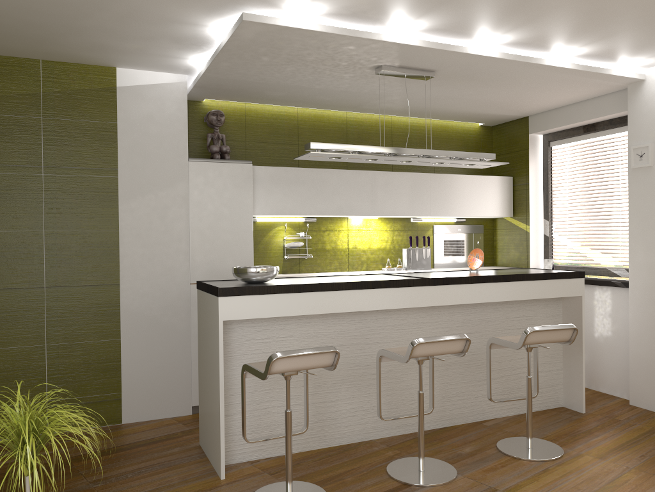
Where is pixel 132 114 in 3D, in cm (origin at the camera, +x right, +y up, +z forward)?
(-152, 102, 442)

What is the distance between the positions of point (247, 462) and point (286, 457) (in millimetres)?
654

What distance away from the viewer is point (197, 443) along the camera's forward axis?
3.96 m

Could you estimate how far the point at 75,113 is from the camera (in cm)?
425

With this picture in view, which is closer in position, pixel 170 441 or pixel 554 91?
pixel 170 441

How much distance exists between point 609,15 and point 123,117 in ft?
11.3

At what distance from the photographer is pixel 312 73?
4.31 metres

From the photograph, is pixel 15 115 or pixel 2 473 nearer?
pixel 2 473

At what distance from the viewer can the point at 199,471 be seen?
3483 millimetres

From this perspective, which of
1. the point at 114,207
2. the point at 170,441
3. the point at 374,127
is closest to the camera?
the point at 170,441

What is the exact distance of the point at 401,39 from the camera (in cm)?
365

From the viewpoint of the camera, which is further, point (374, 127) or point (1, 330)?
point (374, 127)

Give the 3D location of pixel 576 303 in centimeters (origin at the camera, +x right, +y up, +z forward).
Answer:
(200, -47, 457)

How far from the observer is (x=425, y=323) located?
416 cm

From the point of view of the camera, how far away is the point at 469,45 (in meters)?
3.96

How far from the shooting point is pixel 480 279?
13.5 feet

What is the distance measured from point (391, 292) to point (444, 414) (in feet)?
3.70

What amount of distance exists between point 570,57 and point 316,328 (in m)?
2.76

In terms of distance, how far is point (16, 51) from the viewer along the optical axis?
3.98m

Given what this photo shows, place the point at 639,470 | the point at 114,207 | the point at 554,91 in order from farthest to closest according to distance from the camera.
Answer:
the point at 554,91
the point at 114,207
the point at 639,470

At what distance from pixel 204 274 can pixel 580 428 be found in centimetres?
311

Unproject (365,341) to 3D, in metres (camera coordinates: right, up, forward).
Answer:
(0.27, -0.66, 3.97)

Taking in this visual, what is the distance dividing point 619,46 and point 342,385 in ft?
10.1
